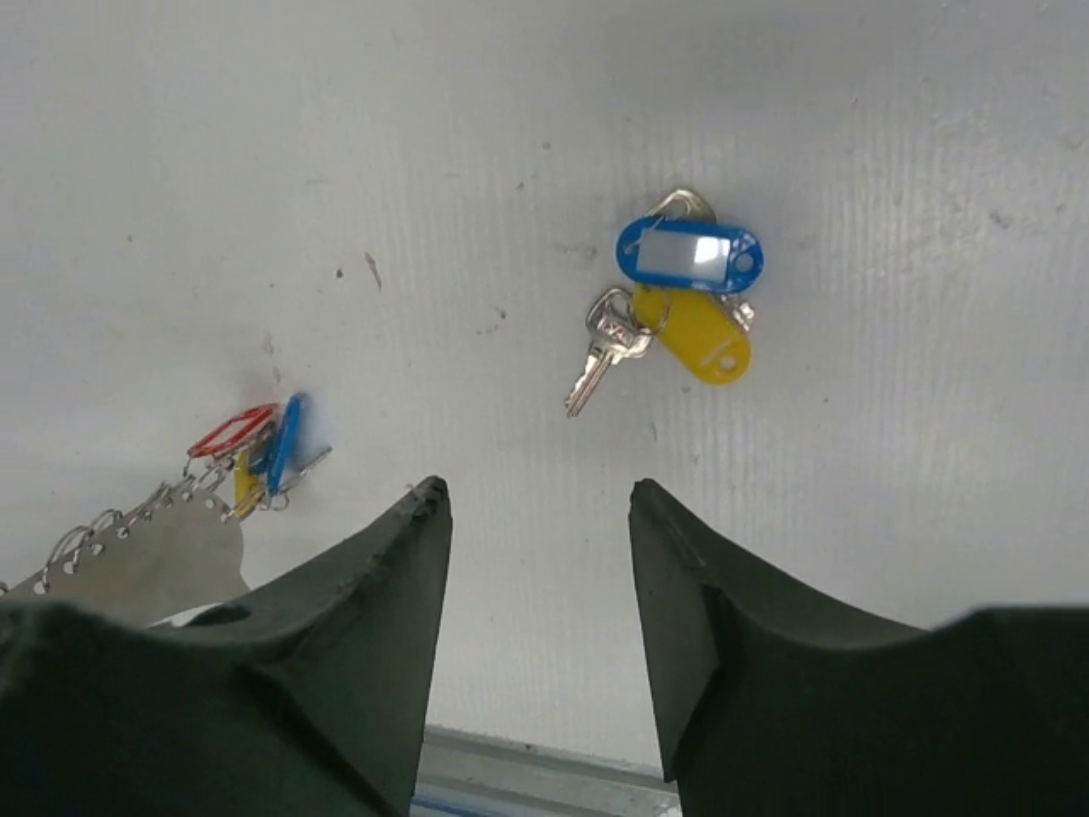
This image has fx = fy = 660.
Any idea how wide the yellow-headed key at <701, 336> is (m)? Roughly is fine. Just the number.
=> 0.02
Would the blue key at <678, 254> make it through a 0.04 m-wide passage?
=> Yes
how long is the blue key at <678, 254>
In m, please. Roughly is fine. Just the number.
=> 0.05
